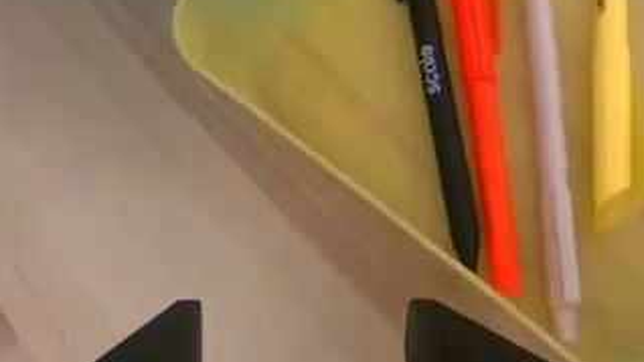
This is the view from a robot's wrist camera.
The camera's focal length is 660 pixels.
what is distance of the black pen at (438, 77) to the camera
Approx. 24 cm
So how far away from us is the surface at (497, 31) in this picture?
Approx. 25 cm
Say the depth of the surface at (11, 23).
Approx. 28 cm
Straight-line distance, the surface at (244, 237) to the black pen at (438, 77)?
Approx. 9 cm
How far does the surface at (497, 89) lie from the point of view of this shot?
Approx. 25 cm
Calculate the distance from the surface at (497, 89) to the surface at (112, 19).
Approx. 16 cm
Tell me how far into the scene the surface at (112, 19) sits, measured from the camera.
Approx. 27 cm
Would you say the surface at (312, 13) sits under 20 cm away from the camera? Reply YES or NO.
NO
